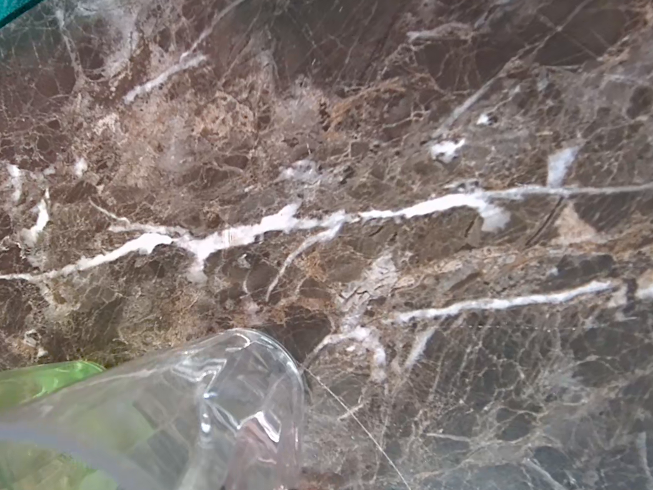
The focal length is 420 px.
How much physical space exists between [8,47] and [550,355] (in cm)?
30.2

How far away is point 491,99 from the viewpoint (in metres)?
0.190

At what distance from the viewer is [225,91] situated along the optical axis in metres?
0.201

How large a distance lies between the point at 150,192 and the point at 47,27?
10.2cm

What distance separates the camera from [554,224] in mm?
189

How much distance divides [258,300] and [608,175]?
0.488 feet

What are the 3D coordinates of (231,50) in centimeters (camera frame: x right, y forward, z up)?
(-4.7, 20.0, 8.5)

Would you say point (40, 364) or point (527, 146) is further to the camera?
point (40, 364)

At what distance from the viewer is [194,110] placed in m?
0.203

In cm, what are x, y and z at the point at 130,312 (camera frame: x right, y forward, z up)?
(-10.5, 20.8, -3.4)

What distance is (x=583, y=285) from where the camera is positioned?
18.8cm

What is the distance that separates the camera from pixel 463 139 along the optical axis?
7.55 inches

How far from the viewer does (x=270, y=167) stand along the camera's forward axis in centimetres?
19.9

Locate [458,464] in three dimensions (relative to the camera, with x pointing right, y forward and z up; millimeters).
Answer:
(56, 193, -91)

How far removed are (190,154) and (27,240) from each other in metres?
0.109

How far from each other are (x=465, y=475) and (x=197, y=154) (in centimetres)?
18.4

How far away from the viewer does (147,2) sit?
20.4cm

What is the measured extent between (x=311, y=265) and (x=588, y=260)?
109 mm

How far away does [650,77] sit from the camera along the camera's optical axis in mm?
185

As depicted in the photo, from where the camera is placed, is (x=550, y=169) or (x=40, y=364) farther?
(x=40, y=364)
